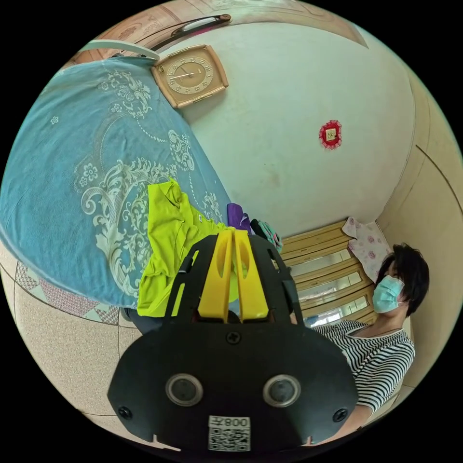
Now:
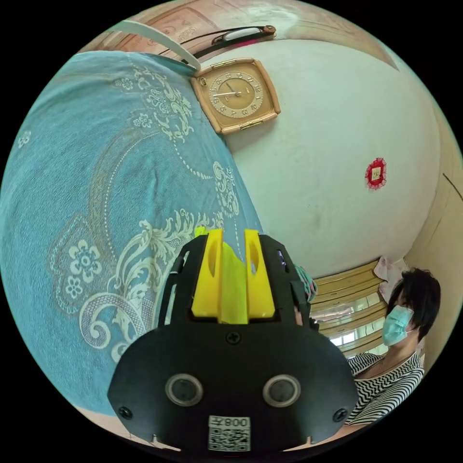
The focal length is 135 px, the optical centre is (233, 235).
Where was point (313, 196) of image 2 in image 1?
[267, 155]
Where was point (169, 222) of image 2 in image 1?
[133, 163]
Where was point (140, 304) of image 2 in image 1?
[114, 199]
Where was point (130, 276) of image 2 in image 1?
[111, 183]
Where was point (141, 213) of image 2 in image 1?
[117, 156]
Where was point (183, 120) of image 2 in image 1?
[143, 103]
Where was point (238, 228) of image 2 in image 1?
[193, 180]
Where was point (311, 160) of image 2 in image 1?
[261, 123]
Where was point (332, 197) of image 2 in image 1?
[286, 155]
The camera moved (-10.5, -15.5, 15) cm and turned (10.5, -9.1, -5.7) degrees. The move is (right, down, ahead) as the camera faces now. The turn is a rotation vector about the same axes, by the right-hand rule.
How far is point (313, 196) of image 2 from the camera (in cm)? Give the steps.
Same point in image 1: (267, 155)
Lens distortion: too large to triangulate
Estimated depth: about 93.5 cm
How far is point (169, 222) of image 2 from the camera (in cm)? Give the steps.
Same point in image 1: (133, 163)
Lens distortion: too large to triangulate
Estimated depth: about 23.4 cm
